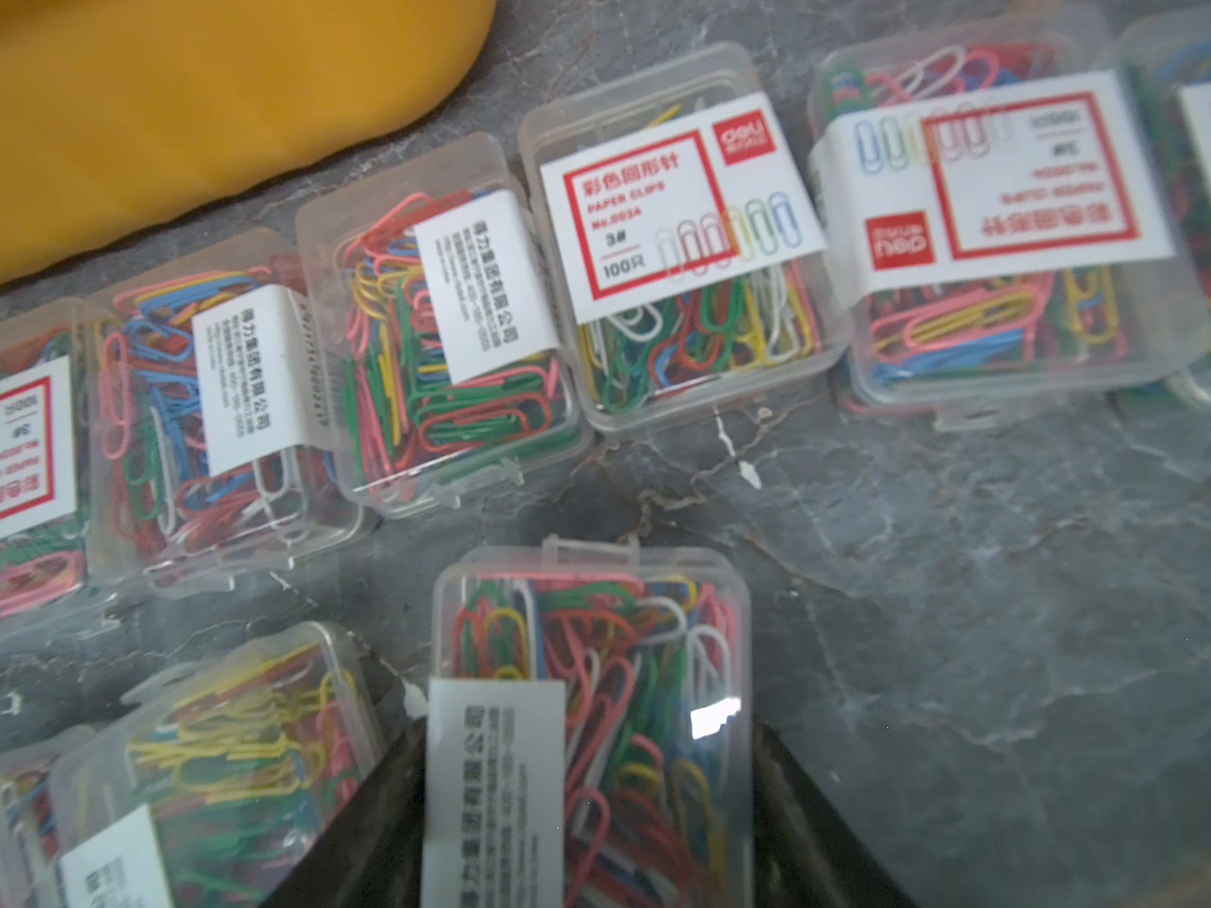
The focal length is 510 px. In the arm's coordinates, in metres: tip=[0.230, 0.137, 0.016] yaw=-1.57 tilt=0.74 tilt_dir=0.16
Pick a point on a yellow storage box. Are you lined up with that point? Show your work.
Yellow storage box: at (110, 118)
Spot straight below the gripper: (590, 742)
Offset right in the picture ≈ -0.101 m
Offset up in the picture ≈ 0.117 m
Picture right, in the arm's axes = (cos(yaw), sin(yaw)) = (cos(-1.57), sin(-1.57)) = (0.001, -1.000)
Picture up, in the arm's axes = (-sin(yaw), cos(yaw)) = (1.000, 0.001)
Move = offset right × picture right + offset up × picture up = -0.101 × (0.001, -1.000) + 0.117 × (1.000, 0.001) = (0.117, 0.101) m
Target = tip + move = (0.230, 0.137) + (0.117, 0.101) = (0.347, 0.238) m
Distance to move = √(0.117² + 0.101²) = 0.155 m
Lined up (within 0.02 m)? 0.155 ≥ 0.02, so no
